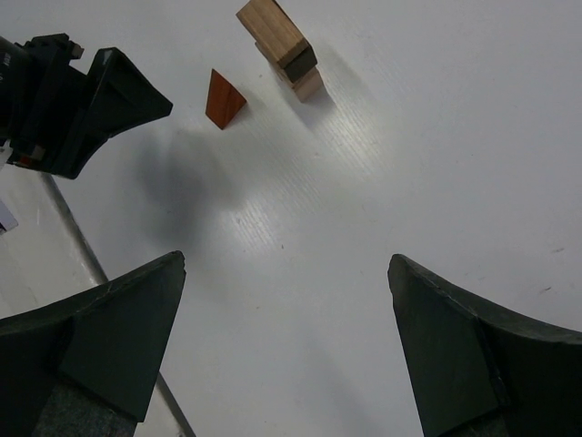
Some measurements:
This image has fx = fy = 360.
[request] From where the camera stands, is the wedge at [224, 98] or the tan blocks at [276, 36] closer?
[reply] The tan blocks, I think.
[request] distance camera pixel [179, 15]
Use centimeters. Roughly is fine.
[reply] Depth: 41 cm.
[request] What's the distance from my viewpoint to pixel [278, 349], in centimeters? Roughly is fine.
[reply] 36 cm or so.
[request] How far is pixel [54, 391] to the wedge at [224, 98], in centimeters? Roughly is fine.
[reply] Somewhere around 33 cm.
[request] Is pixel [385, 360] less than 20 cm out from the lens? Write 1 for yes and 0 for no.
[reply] 0
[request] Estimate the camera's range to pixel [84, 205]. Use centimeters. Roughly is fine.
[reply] That's 43 cm.
